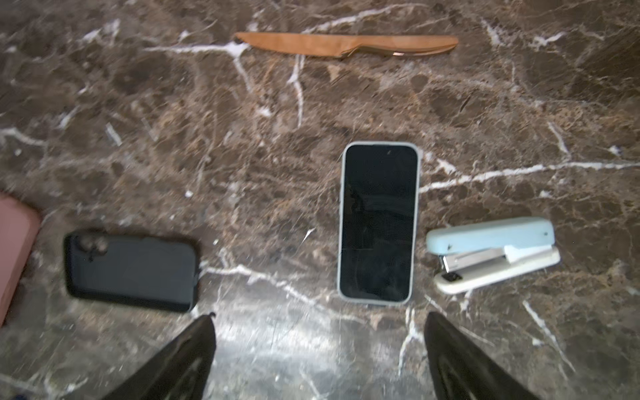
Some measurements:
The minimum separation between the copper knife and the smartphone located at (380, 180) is 8 centimeters.
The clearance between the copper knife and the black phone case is 21 centimeters.
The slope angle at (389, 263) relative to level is 2 deg.
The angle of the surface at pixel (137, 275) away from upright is 89 deg.
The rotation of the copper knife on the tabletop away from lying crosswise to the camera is 4 deg.
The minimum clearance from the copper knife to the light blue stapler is 15 centimeters.
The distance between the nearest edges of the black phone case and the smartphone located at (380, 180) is 15 centimeters.
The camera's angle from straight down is 5 deg.
